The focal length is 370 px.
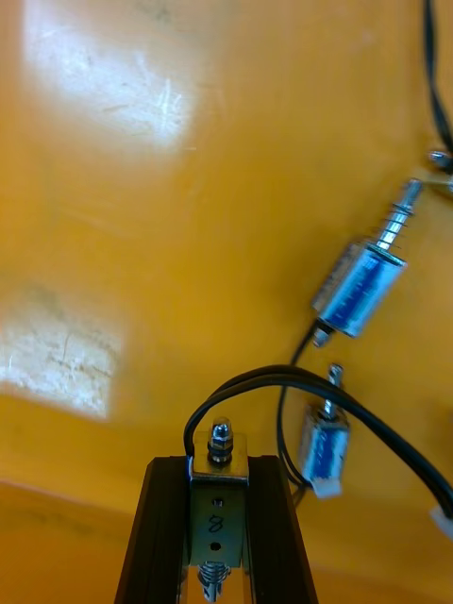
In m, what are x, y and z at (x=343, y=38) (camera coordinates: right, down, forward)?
(0.037, -0.074, 0.106)

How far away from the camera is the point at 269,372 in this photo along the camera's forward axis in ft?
0.479

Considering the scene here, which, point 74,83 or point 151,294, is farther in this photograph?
point 151,294

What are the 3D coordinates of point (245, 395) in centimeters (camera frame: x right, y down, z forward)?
(1.2, 4.2, 15.2)

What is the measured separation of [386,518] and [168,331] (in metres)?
0.141

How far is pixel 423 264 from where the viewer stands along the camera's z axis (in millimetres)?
130

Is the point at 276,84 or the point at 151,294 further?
the point at 151,294

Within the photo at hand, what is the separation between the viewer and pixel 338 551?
18.5 centimetres

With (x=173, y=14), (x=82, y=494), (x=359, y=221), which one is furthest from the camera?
(x=82, y=494)

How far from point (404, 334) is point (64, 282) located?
0.421 ft

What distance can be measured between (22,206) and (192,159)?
6.0 cm

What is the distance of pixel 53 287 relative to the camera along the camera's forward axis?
0.445 ft

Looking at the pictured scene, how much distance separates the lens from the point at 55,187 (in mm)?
123

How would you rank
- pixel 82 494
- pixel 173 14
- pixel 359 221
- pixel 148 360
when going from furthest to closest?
1. pixel 82 494
2. pixel 148 360
3. pixel 359 221
4. pixel 173 14

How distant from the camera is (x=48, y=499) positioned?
0.173m

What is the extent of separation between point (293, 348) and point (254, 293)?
2.8 cm

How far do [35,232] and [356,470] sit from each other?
0.542 ft

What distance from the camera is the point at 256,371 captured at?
0.145 meters

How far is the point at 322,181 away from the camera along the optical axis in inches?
4.76

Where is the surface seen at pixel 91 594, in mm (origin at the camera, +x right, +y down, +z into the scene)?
(-51, 122, 148)

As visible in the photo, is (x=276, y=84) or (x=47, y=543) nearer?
(x=276, y=84)

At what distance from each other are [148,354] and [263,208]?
0.071 meters

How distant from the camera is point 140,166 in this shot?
120 mm
